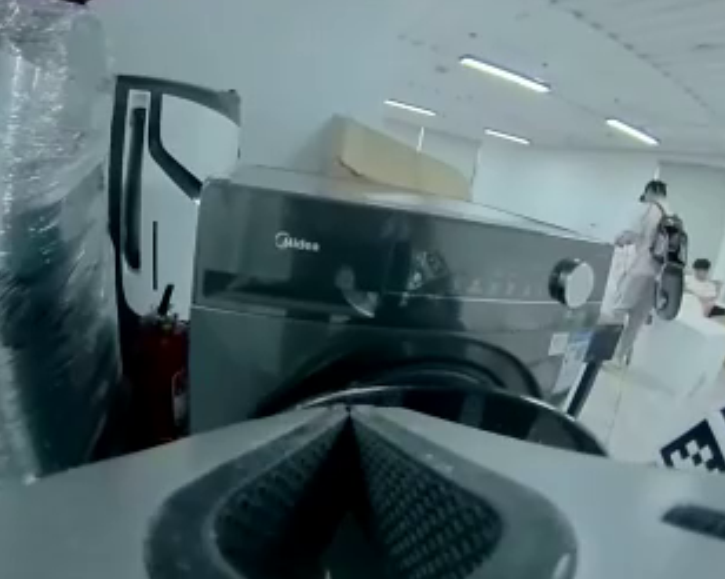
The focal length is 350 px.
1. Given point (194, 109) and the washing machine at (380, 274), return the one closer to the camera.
the washing machine at (380, 274)
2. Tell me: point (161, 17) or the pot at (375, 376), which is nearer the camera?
can't see any pot
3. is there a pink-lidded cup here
no
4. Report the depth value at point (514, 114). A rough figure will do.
17 ft
